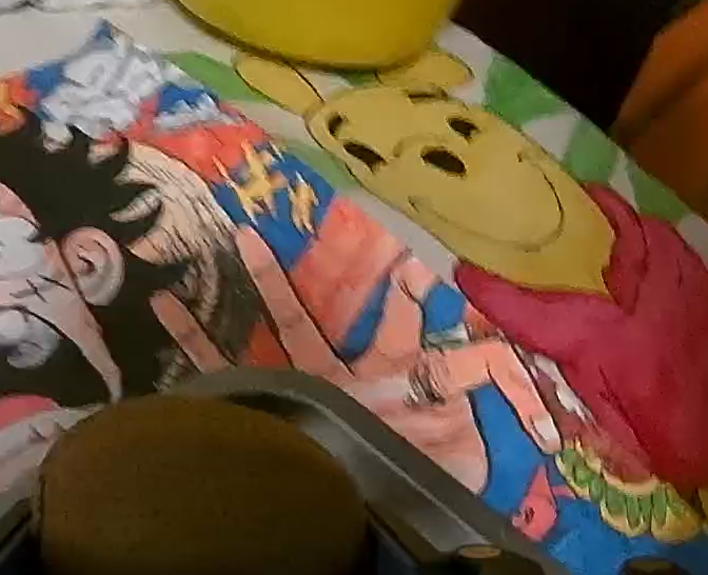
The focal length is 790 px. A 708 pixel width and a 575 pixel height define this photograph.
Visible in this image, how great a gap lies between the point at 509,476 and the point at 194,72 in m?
0.26

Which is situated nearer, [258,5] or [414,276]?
[414,276]

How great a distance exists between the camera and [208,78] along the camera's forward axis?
1.244 ft

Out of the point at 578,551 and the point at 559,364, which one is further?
the point at 559,364

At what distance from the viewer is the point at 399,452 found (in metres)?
0.23

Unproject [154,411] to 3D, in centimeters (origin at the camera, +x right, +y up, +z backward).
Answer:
(-3.5, -2.2, -13.4)

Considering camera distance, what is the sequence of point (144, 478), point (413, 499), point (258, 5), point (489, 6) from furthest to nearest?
1. point (489, 6)
2. point (258, 5)
3. point (413, 499)
4. point (144, 478)

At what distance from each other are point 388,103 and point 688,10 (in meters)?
0.37

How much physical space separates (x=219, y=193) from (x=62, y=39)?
156mm

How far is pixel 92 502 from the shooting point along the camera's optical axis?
0.12 metres

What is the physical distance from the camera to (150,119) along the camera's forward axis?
1.019 feet

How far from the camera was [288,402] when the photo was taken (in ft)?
0.75

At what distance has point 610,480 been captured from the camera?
9.17 inches

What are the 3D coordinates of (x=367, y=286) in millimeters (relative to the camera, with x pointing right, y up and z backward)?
(5, 0, -266)

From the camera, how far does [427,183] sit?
0.37m

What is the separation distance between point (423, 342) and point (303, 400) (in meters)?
0.05

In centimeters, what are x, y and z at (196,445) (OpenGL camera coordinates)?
(-2.6, -2.7, -12.8)

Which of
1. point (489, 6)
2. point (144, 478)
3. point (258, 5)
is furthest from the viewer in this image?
point (489, 6)

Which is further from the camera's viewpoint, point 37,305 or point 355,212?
point 355,212

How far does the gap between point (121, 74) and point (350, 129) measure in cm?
11.7

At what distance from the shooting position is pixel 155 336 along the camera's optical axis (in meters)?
0.25

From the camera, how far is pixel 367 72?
0.44 meters
